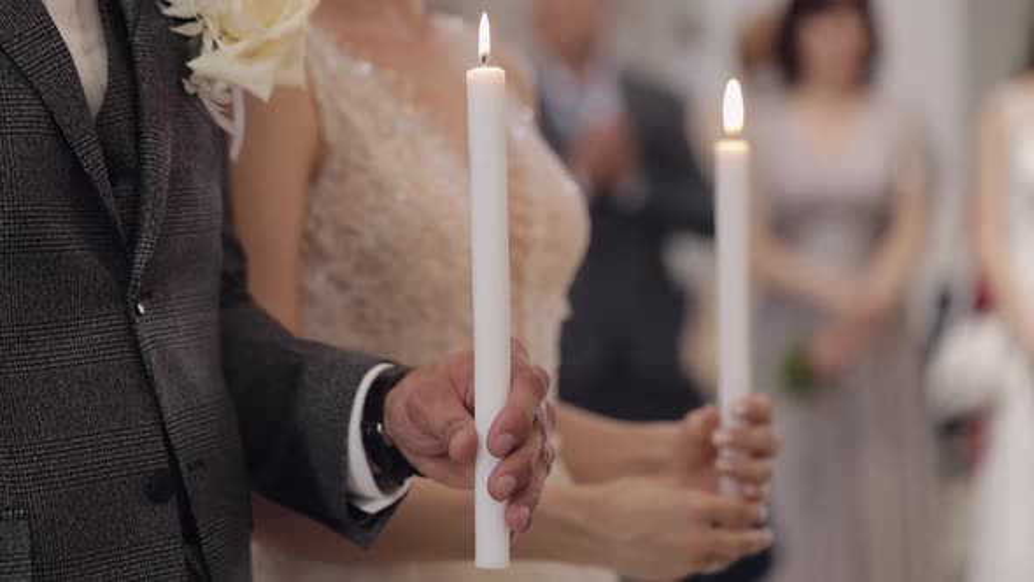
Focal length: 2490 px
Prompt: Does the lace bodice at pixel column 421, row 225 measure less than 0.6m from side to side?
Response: yes

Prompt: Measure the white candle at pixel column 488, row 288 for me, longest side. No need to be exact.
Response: Around 0.3m, longest side.

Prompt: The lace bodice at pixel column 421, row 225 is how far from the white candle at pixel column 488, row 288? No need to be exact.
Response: Estimated: 0.4m.

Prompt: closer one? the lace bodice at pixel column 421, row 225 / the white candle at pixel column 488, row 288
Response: The closer one is the white candle.

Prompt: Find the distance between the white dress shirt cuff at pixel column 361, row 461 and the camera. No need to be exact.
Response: It's 1.5m away.

